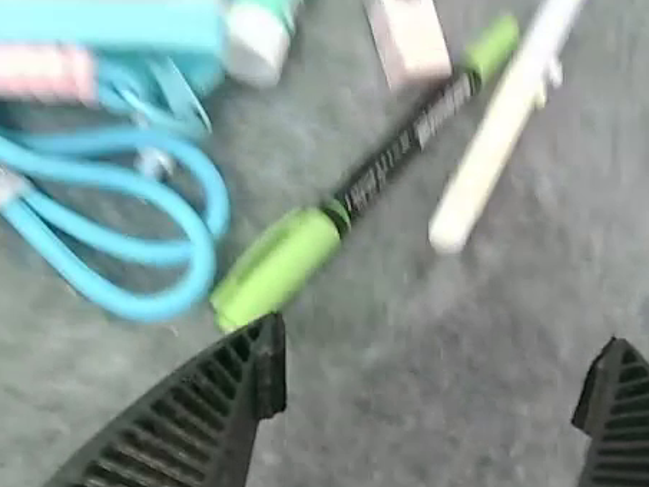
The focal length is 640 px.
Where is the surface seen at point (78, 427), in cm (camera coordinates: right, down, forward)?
(-6.0, 4.5, 16.1)

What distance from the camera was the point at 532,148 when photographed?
21.5cm

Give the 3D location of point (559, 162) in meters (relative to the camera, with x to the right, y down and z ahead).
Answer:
(0.079, -0.027, 0.216)

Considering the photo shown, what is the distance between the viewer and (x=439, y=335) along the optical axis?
0.19m

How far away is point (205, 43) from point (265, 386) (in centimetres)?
9.8

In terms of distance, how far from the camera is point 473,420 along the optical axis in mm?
187

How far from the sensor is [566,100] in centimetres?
22.3

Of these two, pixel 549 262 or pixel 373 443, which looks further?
pixel 549 262

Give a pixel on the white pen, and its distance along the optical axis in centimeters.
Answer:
(517,83), 20.8 centimeters

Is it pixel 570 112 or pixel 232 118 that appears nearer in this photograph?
pixel 232 118

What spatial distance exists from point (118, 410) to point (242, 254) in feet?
0.17

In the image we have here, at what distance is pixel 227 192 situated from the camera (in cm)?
18.3

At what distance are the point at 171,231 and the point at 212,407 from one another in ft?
0.27

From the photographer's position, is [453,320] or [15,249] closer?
[15,249]

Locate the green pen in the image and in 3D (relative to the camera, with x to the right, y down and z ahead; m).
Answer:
(357, 196), at (0.010, -0.013, 0.186)

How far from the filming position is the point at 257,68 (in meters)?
0.19

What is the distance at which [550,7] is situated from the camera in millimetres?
220

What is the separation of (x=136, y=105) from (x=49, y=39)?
0.03 meters

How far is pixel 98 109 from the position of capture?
0.593 feet
